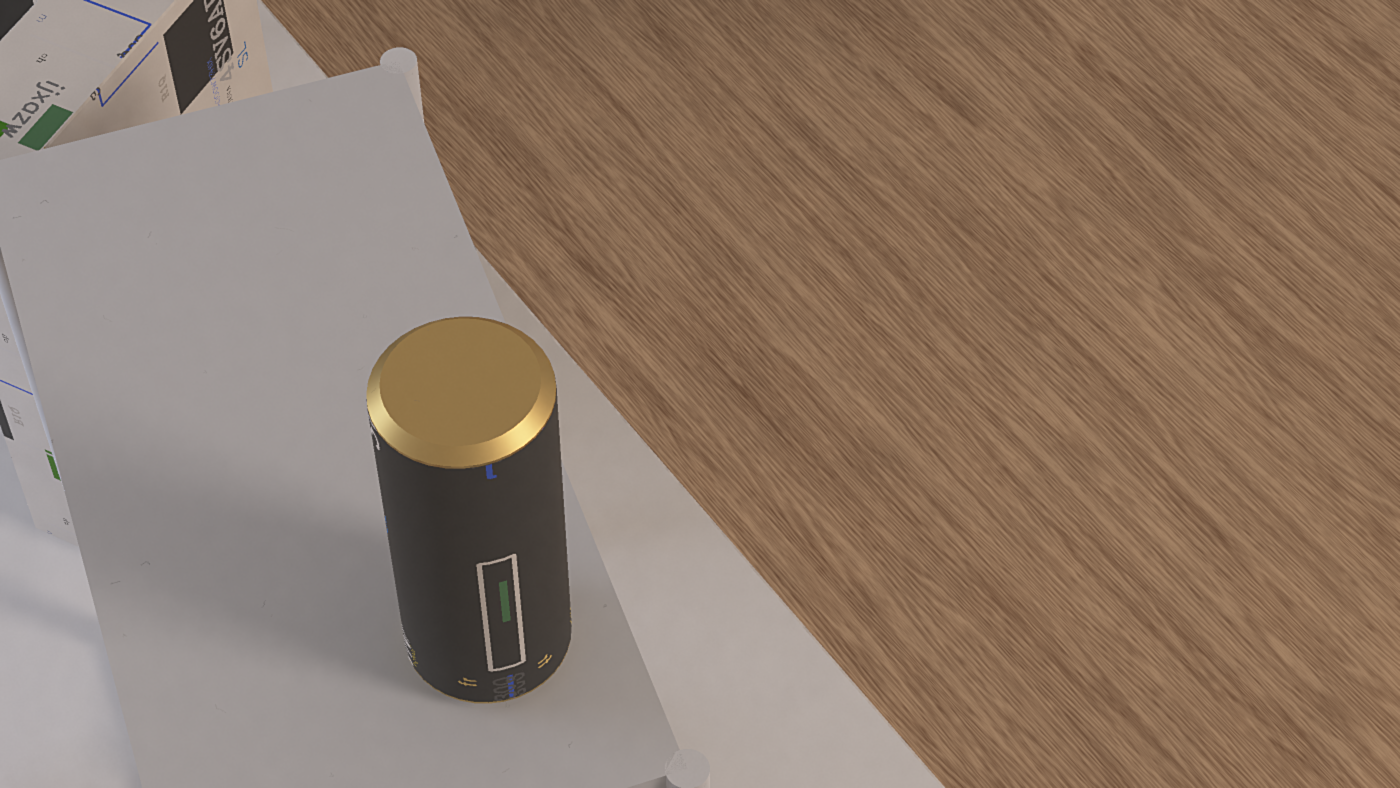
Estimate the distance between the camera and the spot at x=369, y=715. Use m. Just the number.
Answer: 0.814
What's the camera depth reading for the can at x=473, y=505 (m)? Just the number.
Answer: 0.727
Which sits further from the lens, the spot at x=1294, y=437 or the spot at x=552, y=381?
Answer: spot at x=1294, y=437
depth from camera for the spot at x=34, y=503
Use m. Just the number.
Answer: 1.237
